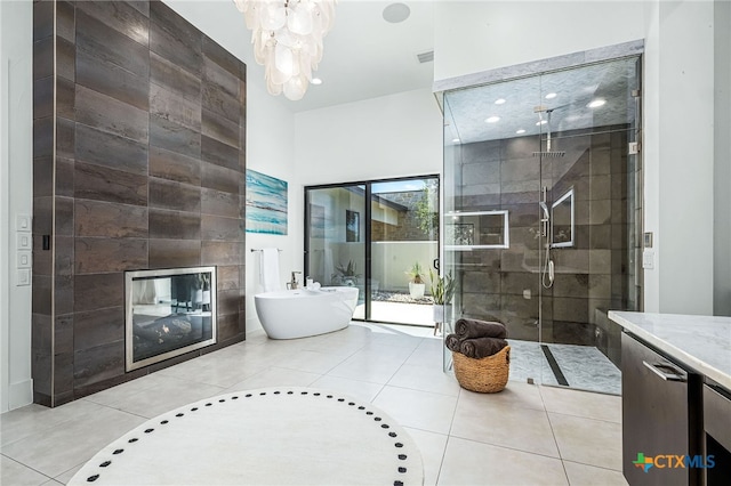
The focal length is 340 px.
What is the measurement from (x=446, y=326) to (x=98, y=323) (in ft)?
9.37

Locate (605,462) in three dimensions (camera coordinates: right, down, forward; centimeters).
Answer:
(120, 109, 168)

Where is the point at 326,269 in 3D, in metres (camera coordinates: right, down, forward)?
(-0.61, 0.42, 5.27)

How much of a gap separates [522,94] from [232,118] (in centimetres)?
304

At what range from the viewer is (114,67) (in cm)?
267

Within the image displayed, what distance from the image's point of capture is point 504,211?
12.3ft

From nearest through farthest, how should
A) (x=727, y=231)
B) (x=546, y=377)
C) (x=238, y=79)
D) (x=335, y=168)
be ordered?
(x=727, y=231) < (x=546, y=377) < (x=238, y=79) < (x=335, y=168)

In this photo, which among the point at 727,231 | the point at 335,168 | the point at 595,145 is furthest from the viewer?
the point at 335,168

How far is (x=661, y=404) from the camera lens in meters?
1.06

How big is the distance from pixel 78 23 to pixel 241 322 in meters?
2.99

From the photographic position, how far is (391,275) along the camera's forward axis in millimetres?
4855

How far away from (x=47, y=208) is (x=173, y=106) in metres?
1.39

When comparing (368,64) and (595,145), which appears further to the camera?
(368,64)

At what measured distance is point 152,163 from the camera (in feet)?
9.68

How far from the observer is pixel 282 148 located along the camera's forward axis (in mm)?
5047

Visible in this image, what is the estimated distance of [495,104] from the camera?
320cm

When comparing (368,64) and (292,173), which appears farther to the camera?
(292,173)

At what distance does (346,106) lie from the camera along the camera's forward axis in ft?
16.5

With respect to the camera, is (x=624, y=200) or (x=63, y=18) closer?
(x=63, y=18)

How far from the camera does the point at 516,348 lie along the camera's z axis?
320 centimetres

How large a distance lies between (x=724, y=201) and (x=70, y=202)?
166 inches

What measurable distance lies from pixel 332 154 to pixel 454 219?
244 centimetres

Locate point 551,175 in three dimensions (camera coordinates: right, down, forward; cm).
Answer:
(192, -70, 350)
